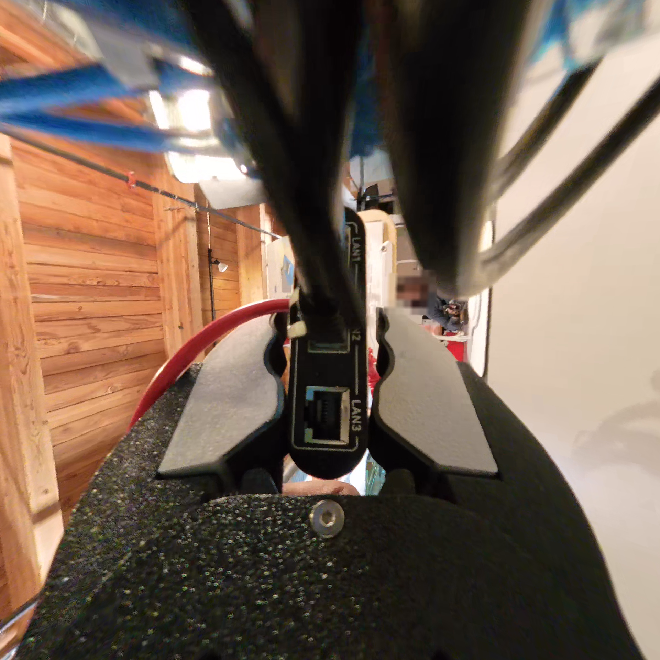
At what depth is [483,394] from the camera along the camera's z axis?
8.0 cm

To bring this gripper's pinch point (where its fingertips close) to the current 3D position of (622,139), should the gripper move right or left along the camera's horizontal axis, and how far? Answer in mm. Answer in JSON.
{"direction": "right", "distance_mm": 67}

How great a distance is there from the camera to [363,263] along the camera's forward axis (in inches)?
3.78

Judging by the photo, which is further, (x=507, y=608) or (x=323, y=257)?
(x=323, y=257)

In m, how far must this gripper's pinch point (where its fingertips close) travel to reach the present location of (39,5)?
2.25

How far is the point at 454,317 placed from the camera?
182.7 centimetres

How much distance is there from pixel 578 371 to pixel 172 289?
10.054ft

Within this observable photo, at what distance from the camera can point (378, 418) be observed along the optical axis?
0.238ft

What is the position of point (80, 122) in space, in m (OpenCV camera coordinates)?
(-0.075, -0.062, 0.083)

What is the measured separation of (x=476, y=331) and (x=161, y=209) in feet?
10.03

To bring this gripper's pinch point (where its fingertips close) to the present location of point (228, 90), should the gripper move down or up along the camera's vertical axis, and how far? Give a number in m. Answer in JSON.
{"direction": "up", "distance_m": 0.026}

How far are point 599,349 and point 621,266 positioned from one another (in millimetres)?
41

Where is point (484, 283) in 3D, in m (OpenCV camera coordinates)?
(0.038, -0.011, 0.068)

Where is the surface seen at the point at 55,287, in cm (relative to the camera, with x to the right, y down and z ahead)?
(-194.6, -29.9, 196.6)

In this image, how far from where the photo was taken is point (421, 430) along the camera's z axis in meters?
0.07

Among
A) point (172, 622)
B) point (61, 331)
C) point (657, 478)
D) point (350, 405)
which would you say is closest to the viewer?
point (172, 622)

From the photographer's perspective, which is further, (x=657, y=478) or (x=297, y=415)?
(x=657, y=478)

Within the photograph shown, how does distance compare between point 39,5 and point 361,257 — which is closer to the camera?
point 361,257

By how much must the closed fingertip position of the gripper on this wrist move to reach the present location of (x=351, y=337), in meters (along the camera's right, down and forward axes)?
(0.007, 0.013, -0.055)

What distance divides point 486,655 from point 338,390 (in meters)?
0.06

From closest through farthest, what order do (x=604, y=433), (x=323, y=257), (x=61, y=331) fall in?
(x=323, y=257), (x=604, y=433), (x=61, y=331)

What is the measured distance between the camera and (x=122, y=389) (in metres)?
2.41

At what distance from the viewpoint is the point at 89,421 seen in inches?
85.83

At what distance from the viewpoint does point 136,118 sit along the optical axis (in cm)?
248.3

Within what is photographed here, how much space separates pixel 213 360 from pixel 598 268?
19.0 cm

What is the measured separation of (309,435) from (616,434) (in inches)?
5.76

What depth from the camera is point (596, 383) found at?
14.3 cm
